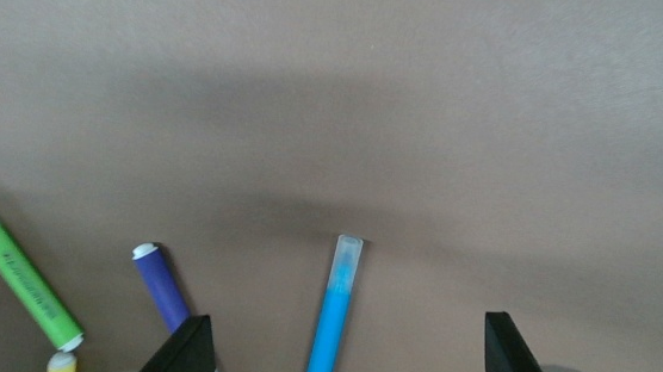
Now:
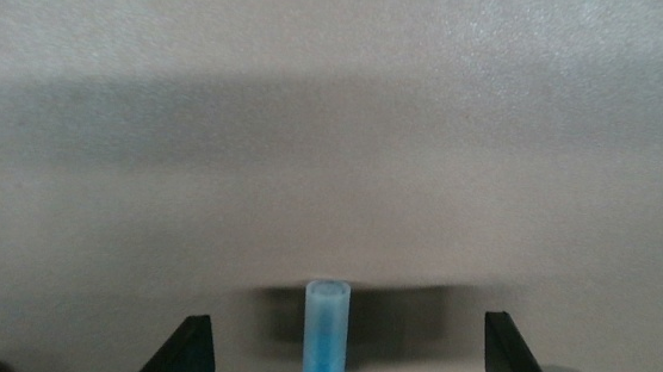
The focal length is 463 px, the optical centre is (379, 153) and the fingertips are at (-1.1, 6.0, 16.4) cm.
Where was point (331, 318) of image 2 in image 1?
[350, 256]
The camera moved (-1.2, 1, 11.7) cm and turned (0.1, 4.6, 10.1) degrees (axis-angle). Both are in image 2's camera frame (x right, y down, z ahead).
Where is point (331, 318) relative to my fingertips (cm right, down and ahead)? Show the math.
Same point in image 1: (350, 256)
Lens distortion: small
With the camera's turn undone = (350, 256) rotated by (-0.1, -4.6, -10.1) degrees = (331, 264)
Shift in y = 264 - 318 = -54 px
Pixels from centre = 264 - 153 = 111 px
Depth = (focal length * move down - pixels from centre * move ahead) / shift = (463 * 1 - 111 * 11.7) / (-54) = (463 - 1298.7) / (-54) = -835.7 / (-54) = 15.5 cm
Right of the camera = (x - centre x) * depth / focal length = (331 - 379) * 15.5 / 463 = -1.6 cm
Down from the camera = (y - centre y) * depth / focal length = (318 - 153) * 15.5 / 463 = 5.5 cm
Offset = (right, down, depth) - fingertips = (-1.6, 5.5, 15.5) - (-1.1, 6.0, 16.4) = (-0.5, -0.5, -0.9) cm
Would the fingertips close on that exact spot? yes
